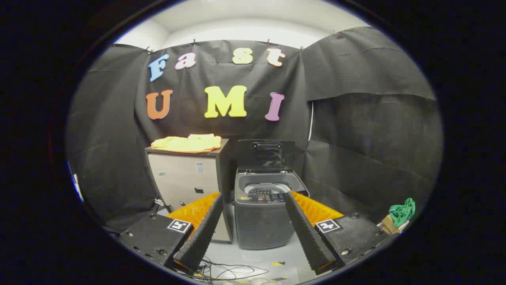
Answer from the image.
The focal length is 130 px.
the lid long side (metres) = 0.344
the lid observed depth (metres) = 0.764
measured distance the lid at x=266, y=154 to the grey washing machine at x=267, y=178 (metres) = 0.170
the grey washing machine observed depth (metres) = 0.759
